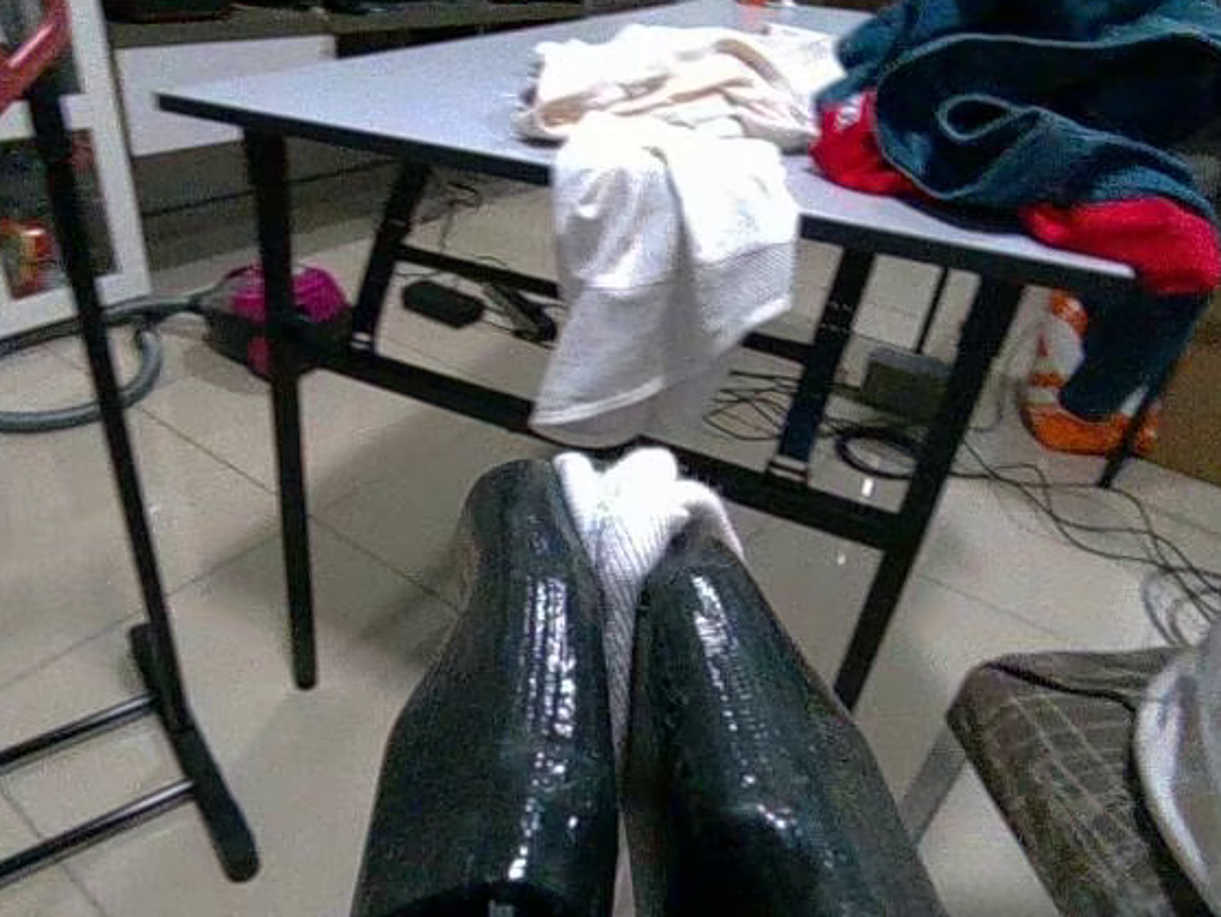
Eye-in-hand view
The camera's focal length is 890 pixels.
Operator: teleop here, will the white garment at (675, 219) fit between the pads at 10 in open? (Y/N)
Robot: Y
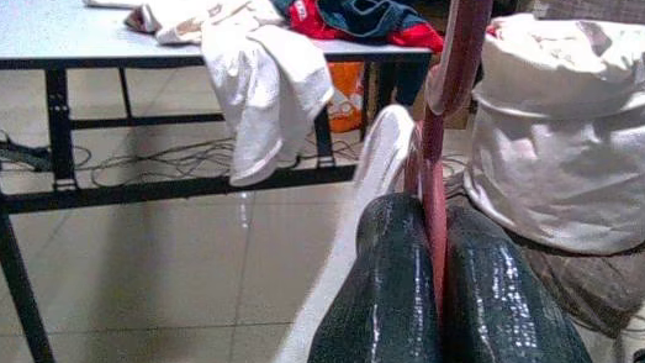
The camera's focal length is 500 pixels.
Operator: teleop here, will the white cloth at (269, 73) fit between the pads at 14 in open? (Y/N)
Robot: Y
